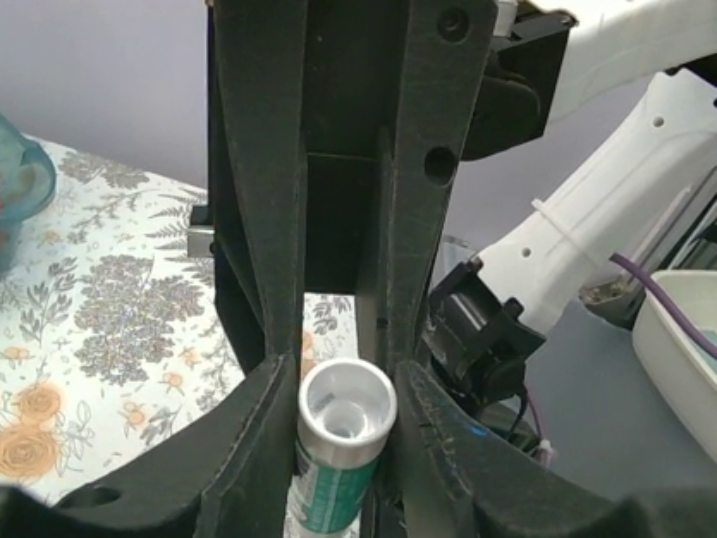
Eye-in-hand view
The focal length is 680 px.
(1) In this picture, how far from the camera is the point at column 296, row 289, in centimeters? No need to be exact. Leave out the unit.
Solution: 16
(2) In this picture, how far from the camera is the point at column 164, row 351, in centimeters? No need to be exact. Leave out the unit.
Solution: 54
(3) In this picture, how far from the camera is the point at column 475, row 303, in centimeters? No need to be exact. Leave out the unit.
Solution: 49
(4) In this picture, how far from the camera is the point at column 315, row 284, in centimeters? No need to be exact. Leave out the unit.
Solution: 22
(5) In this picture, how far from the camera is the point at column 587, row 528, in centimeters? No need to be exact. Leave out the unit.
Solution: 4
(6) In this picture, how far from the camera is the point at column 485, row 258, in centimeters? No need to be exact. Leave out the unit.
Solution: 50
